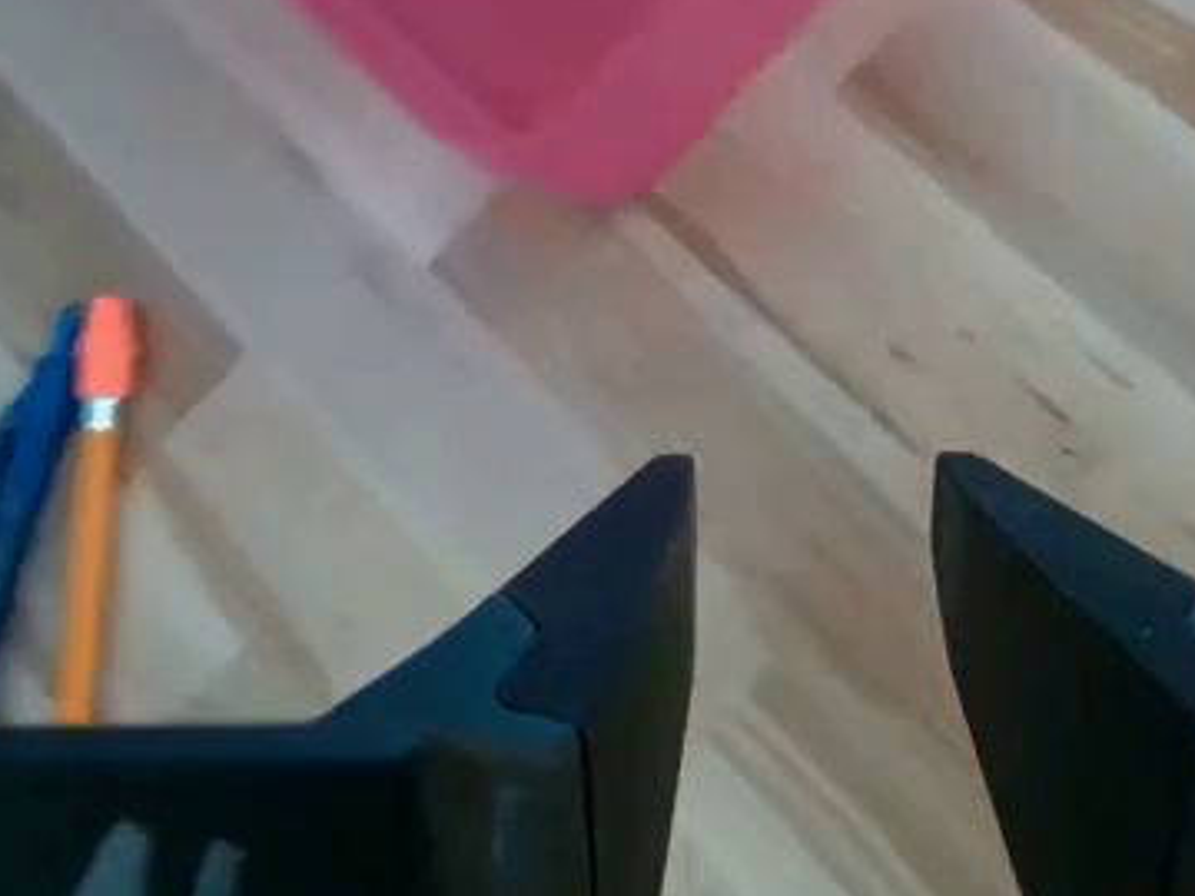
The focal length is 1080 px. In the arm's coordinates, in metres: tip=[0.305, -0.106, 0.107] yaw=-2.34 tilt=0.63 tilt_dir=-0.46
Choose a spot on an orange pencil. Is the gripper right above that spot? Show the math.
Orange pencil: pixel (111, 350)
Going straight down, the gripper lands at: (898, 535)
Error right in the picture ≈ -0.182 m
Error up in the picture ≈ 0.043 m
Picture right, in the arm's axes = (cos(yaw), sin(yaw)) = (cos(-2.34), sin(-2.34)) = (-0.696, -0.718)
Picture up, in the arm's axes = (-sin(yaw), cos(yaw)) = (0.718, -0.696)
Move = error right × picture right + error up × picture up = -0.182 × (-0.696, -0.718) + 0.043 × (0.718, -0.696) = (0.158, 0.101) m
Goal = tip + move = (0.305, -0.106) + (0.158, 0.101) = (0.463, -0.005) m
Distance to move = √(0.158² + 0.101²) = 0.188 m
Lined up (within 0.02 m)? 0.188 ≥ 0.02, so no
